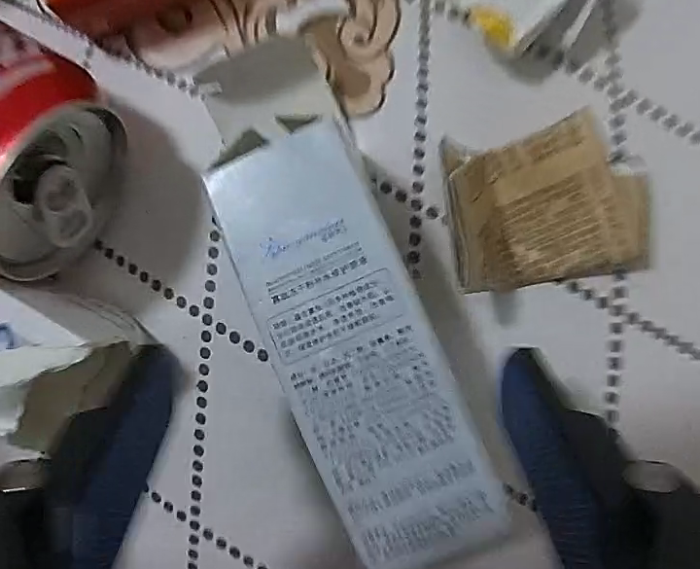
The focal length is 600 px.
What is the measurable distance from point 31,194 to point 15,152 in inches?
0.69

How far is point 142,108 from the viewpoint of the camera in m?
0.18

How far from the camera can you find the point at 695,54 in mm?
152

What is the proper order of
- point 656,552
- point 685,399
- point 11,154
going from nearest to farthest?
point 656,552 → point 11,154 → point 685,399

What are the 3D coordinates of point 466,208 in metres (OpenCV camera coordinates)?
(0.030, -0.019, 0.151)

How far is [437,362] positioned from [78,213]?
4.25 inches

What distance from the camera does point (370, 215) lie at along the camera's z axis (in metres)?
0.13

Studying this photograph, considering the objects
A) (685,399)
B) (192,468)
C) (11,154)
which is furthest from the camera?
(192,468)

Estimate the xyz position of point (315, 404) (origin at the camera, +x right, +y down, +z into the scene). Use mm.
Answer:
(-8, 27, 135)

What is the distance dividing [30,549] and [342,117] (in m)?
0.14

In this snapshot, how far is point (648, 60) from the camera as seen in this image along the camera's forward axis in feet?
0.51

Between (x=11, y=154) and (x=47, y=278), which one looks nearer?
(x=11, y=154)

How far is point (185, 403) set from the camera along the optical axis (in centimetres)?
17.1

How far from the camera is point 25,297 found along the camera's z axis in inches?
5.89

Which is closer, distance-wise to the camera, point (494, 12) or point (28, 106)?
point (28, 106)

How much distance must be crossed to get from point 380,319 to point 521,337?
0.155 feet

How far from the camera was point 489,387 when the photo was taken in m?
0.16

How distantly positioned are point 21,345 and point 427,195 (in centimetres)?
11.8

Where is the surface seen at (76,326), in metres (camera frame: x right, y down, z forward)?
(-0.071, 0.013, 0.147)

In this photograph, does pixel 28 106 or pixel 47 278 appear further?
pixel 47 278

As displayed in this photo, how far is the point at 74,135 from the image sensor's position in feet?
0.47

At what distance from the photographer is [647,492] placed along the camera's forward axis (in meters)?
0.08

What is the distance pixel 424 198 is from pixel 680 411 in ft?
0.31
